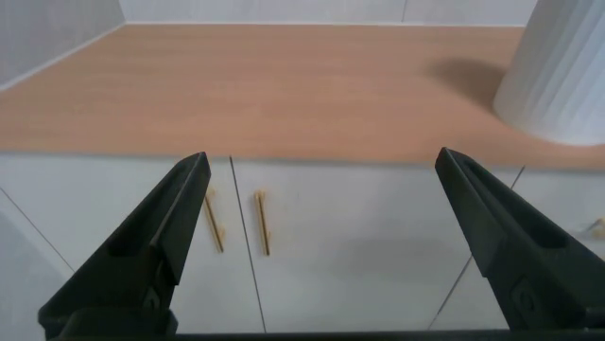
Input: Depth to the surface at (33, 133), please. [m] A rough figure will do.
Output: 0.42 m
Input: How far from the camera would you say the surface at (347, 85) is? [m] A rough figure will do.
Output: 0.54 m
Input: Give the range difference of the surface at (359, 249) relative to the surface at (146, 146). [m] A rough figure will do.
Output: 0.15 m
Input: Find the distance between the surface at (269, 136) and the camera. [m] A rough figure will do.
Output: 0.41 m
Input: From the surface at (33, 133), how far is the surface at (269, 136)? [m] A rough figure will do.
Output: 0.33 m
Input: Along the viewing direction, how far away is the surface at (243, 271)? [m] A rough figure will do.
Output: 0.63 m
